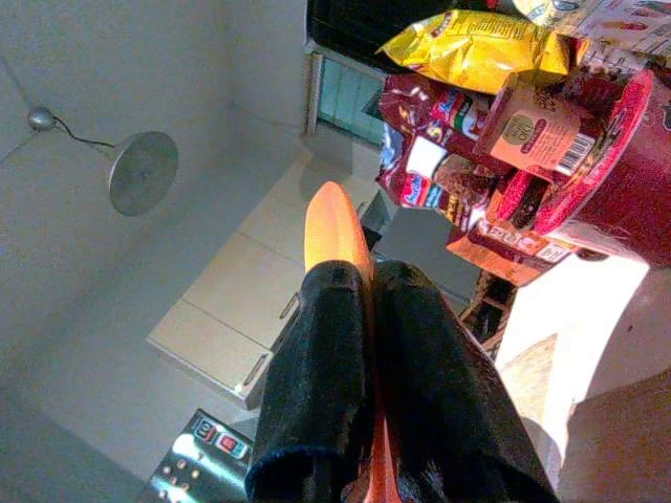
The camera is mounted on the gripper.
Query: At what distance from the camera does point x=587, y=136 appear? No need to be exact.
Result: Maybe 27 cm.
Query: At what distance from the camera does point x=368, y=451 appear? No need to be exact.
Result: Maybe 6 cm.
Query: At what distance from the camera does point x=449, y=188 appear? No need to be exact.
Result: Maybe 45 cm.
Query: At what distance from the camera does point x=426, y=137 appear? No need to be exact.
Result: Maybe 41 cm.
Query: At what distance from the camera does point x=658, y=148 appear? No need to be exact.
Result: Maybe 24 cm.
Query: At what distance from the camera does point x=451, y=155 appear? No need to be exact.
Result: Maybe 41 cm.
